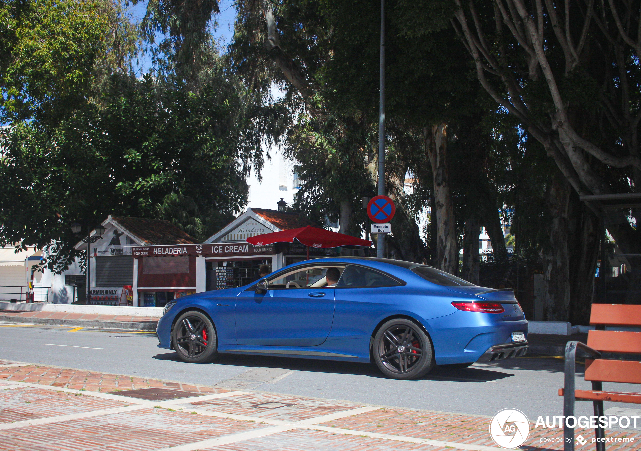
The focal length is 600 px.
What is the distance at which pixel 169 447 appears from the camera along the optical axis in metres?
4.27

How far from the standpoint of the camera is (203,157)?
1089 inches

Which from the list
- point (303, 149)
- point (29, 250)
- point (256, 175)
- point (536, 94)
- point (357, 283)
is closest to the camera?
point (357, 283)

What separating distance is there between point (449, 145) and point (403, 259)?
9551 millimetres

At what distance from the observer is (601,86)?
14.4 m

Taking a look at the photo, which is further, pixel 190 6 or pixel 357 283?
pixel 190 6

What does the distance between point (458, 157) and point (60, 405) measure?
16675 mm

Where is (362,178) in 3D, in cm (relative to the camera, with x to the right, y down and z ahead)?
(163, -183, 2361)

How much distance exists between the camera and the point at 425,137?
1872 centimetres

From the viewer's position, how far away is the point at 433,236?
2512 centimetres

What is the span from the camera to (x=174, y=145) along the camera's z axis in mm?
27672

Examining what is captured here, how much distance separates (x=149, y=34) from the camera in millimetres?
27828

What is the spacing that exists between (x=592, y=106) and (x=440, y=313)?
7731 mm

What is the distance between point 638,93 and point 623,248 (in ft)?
12.9

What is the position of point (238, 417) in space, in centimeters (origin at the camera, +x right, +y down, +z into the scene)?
(-72, 167, 523)

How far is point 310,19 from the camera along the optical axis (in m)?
22.7

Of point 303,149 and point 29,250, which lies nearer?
point 303,149

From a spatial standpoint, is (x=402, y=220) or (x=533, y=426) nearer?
(x=533, y=426)

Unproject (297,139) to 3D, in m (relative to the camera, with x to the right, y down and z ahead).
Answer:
(-0.96, -3.55, 24.72)

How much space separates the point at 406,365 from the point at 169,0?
2370 cm

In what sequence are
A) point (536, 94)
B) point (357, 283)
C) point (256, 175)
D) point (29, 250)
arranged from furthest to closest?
point (29, 250) → point (256, 175) → point (536, 94) → point (357, 283)

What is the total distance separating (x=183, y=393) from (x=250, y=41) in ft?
69.0

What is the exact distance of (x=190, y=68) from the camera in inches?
1058
